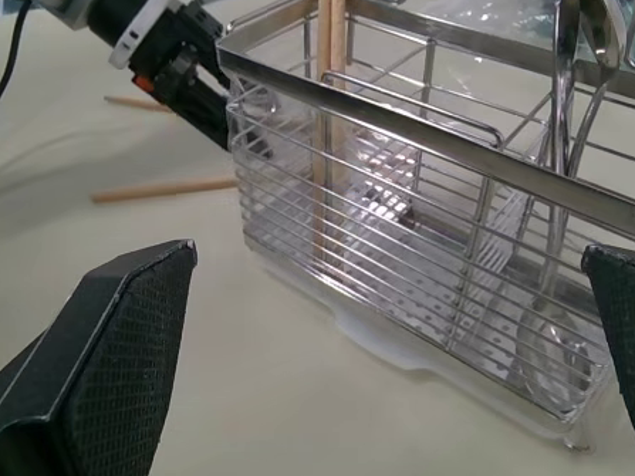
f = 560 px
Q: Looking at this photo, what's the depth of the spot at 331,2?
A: 27.8 centimeters
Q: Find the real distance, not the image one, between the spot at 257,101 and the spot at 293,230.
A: 8.2 centimeters
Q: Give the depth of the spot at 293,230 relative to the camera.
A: 31.7 centimeters
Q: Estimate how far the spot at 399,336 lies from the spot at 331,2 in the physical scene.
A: 17.2 centimeters
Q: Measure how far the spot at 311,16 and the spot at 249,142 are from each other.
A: 7.1 centimeters
